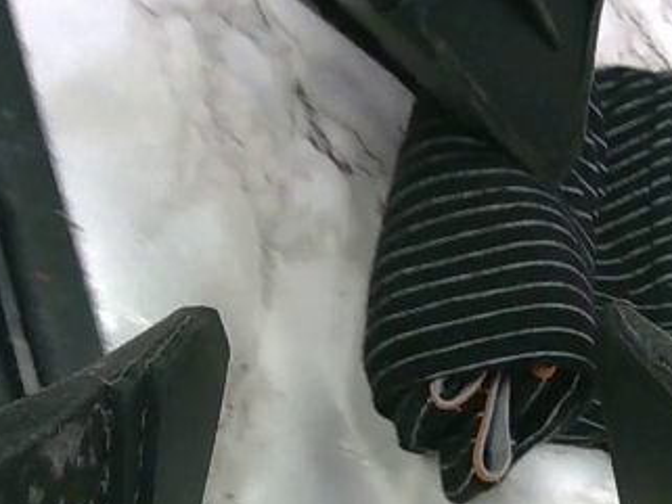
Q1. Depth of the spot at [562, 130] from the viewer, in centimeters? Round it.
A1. 17 centimeters.

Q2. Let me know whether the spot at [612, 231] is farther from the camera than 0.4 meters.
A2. No.

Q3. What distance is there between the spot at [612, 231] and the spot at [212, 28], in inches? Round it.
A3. 5 inches.

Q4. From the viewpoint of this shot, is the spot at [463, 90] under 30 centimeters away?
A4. Yes.

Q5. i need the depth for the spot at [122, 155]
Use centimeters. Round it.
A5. 22 centimeters.

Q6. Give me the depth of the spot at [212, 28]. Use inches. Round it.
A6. 9 inches.

